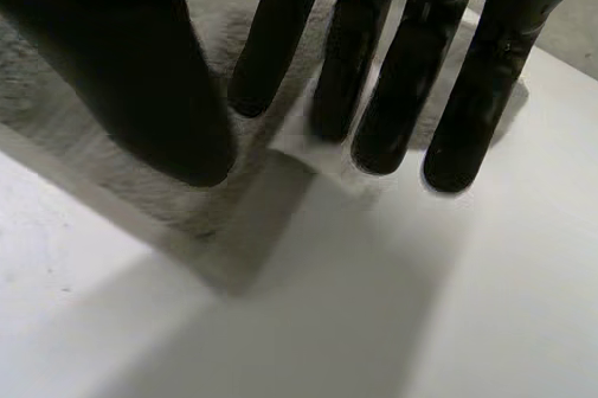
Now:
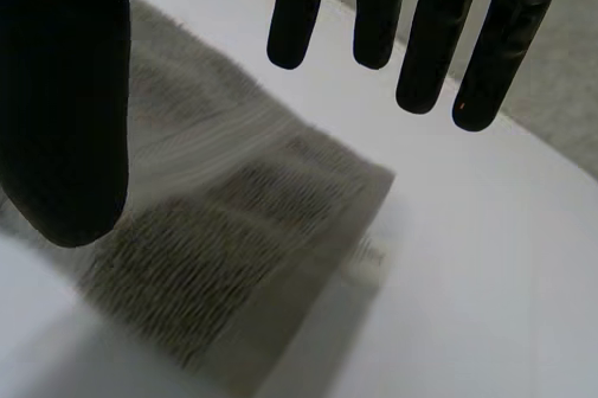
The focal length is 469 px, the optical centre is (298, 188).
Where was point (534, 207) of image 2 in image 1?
out of view
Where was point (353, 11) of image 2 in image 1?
hidden
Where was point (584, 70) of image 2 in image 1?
out of view
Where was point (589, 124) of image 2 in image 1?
out of view
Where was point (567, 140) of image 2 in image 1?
out of view
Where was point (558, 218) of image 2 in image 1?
out of view
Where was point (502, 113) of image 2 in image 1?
out of view
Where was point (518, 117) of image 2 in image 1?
out of view
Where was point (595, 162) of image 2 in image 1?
out of view
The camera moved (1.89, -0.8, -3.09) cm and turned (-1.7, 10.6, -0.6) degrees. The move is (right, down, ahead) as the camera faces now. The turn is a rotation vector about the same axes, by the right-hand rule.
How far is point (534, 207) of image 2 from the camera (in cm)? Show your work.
Same point in image 1: out of view, so can't triangulate
Depth ≈ 44.9 cm
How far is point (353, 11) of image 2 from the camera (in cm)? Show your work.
Same point in image 1: hidden, so can't triangulate
Depth ≈ 64.4 cm
